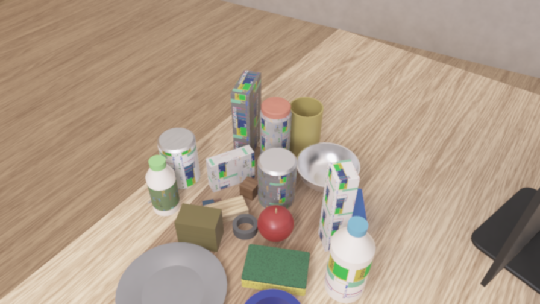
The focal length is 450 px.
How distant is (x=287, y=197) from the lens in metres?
0.871

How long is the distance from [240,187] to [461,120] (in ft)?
1.924

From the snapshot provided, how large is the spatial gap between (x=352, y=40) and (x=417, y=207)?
0.658m

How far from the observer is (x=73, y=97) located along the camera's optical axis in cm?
264.0

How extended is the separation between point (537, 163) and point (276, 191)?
0.601 meters

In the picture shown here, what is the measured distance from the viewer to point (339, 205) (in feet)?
2.436

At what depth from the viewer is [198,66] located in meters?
2.892

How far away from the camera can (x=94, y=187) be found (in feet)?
6.983

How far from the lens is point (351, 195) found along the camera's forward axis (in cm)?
73.2

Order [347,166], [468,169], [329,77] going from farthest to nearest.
[329,77], [468,169], [347,166]

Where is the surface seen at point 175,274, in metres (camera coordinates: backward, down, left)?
(-0.787, 0.212, 0.164)

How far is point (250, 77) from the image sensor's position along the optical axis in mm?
930

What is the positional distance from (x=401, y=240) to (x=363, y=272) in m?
0.181

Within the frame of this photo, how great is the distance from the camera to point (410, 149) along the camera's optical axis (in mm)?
1033

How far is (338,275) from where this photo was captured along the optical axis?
0.712 m

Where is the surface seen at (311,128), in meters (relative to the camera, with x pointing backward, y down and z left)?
(-0.951, -0.050, -0.088)

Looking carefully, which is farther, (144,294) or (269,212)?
(269,212)

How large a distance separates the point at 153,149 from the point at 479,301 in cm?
184.5

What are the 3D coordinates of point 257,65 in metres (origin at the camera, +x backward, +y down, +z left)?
(-2.909, -0.554, 0.083)

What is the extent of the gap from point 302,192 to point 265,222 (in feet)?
0.496

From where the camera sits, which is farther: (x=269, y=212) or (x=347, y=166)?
(x=269, y=212)

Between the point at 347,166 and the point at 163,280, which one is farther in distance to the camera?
the point at 163,280

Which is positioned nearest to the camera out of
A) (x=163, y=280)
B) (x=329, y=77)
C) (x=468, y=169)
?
(x=163, y=280)
